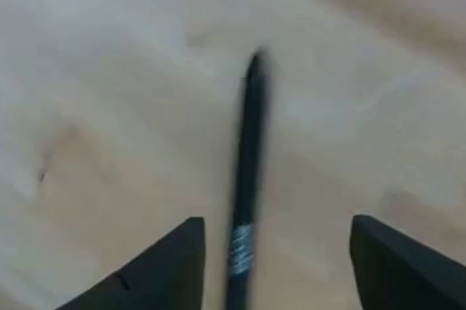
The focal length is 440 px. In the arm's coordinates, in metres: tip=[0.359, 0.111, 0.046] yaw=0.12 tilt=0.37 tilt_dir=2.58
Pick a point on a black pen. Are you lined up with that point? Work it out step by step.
Black pen: pixel (246, 196)
Where the gripper would land: (322, 197)
Error right in the picture ≈ -0.028 m
Error up in the picture ≈ 0.000 m
Picture right, in the arm's axes = (cos(yaw), sin(yaw)) = (cos(0.12), sin(0.12)) = (0.993, 0.120)
Picture up, in the arm's axes = (-sin(yaw), cos(yaw)) = (-0.120, 0.993)
Move = error right × picture right + error up × picture up = -0.028 × (0.993, 0.120) + 0.000 × (-0.120, 0.993) = (-0.028, -0.003) m
Goal = tip + move = (0.359, 0.111) + (-0.028, -0.003) = (0.331, 0.108) m
Distance to move = √((-0.028)² + (-0.003)²) = 0.028 m
Lined up (within 0.02 m)? 0.028 ≥ 0.02, so no
